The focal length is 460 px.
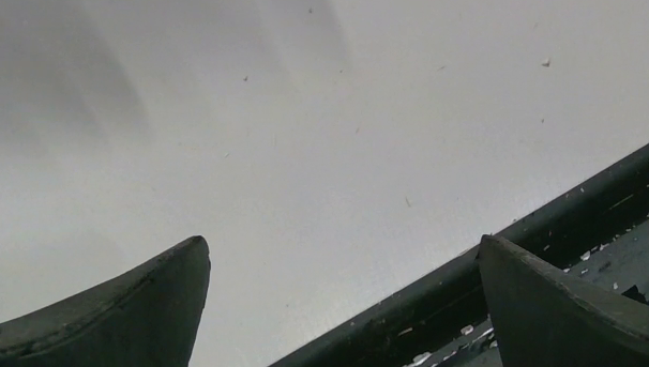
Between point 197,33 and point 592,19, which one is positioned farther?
point 592,19

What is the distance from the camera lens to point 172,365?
4.68 inches

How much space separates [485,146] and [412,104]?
0.148 feet

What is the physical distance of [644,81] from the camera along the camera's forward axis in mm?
237

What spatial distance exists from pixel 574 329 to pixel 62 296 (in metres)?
0.184

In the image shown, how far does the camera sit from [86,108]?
0.571 ft

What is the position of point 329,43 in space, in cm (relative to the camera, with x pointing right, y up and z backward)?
(0.2, 5.8, -19.1)

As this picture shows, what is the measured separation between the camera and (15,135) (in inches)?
6.71

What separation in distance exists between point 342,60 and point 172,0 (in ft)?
0.224

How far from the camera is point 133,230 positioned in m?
0.188

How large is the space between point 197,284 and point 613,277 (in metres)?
0.242

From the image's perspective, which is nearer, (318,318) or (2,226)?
(2,226)

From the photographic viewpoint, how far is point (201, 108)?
0.184m

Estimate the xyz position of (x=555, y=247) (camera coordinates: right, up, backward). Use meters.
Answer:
(0.132, -0.037, -0.254)

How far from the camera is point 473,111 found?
0.215 meters

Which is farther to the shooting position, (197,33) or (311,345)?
(311,345)

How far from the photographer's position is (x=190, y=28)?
0.177m

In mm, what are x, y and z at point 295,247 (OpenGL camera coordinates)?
(-13, -29, -208)

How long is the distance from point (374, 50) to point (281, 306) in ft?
0.400

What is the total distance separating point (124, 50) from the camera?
0.567 ft

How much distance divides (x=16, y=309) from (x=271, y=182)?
11.1cm
